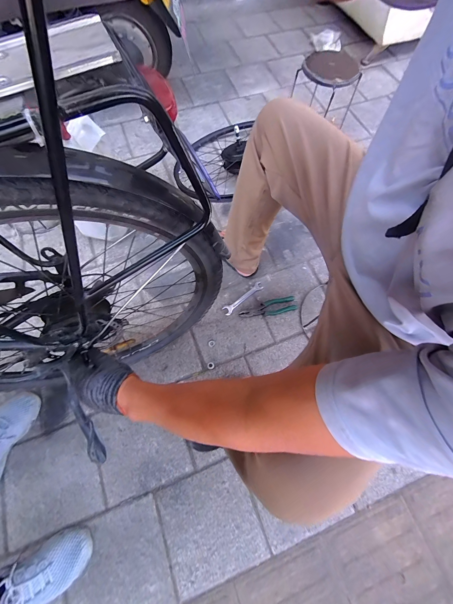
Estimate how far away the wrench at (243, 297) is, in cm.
89.4
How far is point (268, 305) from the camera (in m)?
0.872
